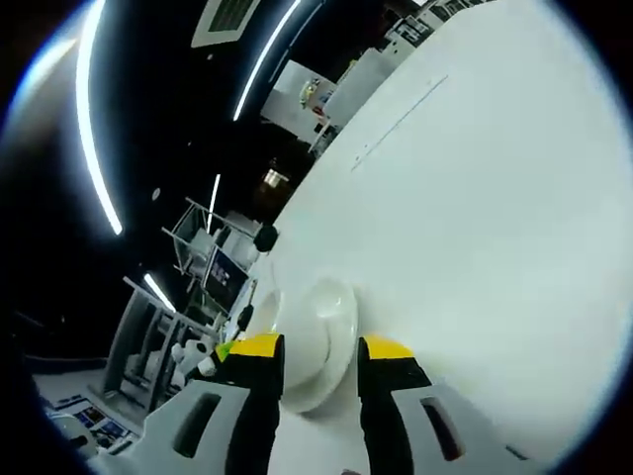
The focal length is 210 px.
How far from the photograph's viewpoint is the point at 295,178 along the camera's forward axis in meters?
5.633

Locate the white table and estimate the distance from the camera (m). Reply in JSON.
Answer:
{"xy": [475, 228], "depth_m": 0.113}

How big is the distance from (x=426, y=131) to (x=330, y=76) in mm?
5146

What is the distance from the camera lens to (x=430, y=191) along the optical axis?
0.572ft

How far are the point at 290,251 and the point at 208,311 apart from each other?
6.160m

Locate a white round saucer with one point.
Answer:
(318, 319)

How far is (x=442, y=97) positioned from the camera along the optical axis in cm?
21.8

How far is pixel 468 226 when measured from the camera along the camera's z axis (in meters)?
0.119

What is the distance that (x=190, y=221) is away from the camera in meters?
2.586

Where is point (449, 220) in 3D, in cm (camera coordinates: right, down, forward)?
(10.0, -1.4, 13.9)

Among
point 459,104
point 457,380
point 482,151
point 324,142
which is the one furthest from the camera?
point 324,142

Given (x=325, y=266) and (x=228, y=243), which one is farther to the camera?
(x=228, y=243)

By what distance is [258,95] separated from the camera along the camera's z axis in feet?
13.129

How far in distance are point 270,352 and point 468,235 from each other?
0.139 metres

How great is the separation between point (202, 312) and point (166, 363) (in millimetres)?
4081

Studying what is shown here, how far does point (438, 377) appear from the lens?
0.084 meters

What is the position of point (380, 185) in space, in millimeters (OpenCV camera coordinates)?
(84, -75, 278)

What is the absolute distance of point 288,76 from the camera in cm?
312.3

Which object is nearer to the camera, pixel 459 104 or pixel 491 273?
pixel 491 273
